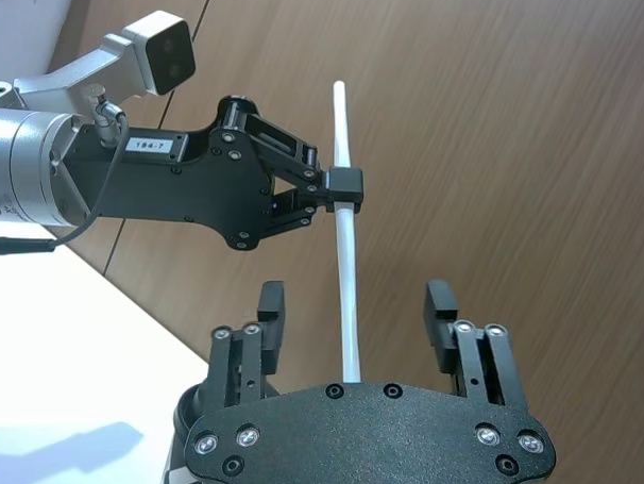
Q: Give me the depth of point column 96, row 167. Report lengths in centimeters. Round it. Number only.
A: 20
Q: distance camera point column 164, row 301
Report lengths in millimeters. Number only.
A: 599
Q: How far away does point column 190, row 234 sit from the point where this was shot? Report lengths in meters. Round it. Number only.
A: 0.59
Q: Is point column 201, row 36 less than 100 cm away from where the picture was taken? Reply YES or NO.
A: YES
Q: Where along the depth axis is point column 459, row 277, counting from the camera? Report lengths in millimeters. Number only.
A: 406
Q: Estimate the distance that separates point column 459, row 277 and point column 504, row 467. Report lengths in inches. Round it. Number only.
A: 12
